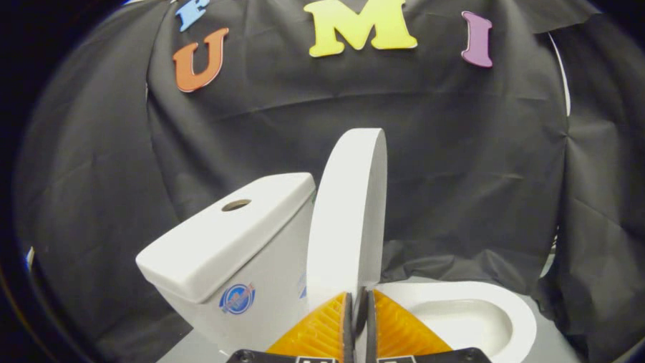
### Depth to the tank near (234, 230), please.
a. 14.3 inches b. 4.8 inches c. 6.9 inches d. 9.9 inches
d. 9.9 inches

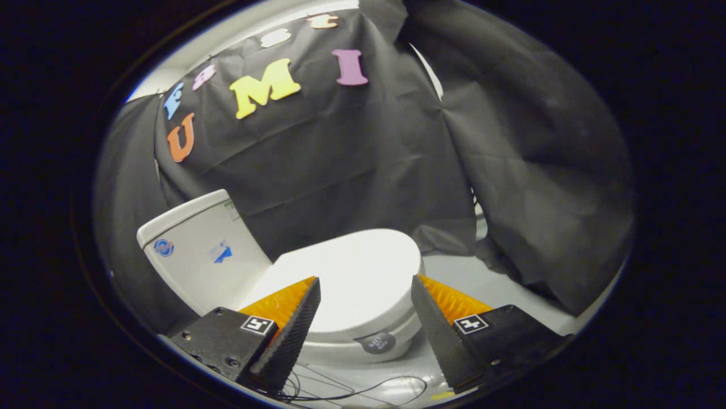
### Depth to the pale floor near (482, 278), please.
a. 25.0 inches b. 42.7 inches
a. 25.0 inches

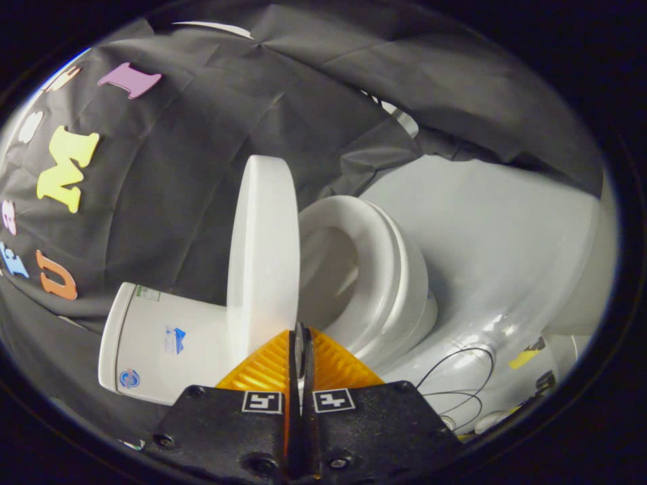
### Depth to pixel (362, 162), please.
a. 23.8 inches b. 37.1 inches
b. 37.1 inches

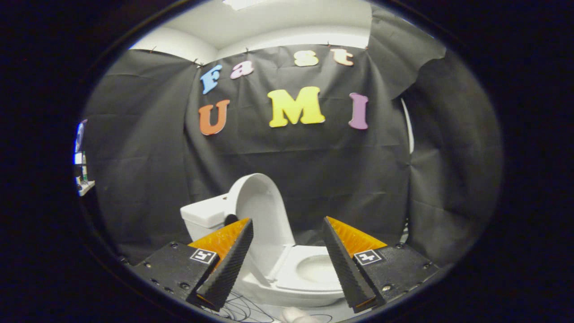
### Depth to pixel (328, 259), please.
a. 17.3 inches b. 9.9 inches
a. 17.3 inches

